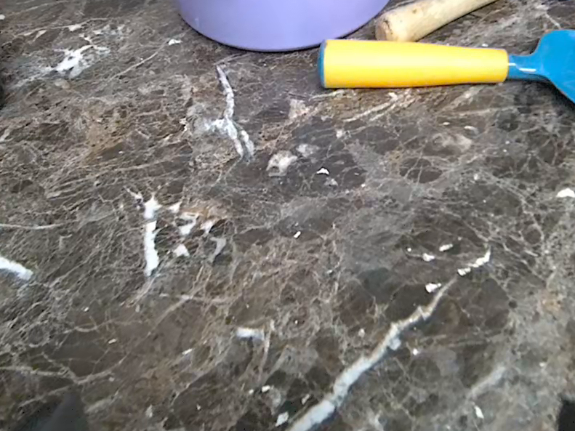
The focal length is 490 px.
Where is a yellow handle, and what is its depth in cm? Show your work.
Location: (358, 63)
Edges: (319, 63), (507, 63)
Span in pixels = 507 - 319 = 188 px
Actual span ≈ 10.2 cm
Depth = focal length × actual span / span in pixels = 490 × 10.2 / 188 = 26.6 cm
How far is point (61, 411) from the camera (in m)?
0.089
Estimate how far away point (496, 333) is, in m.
0.191
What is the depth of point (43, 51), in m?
0.317
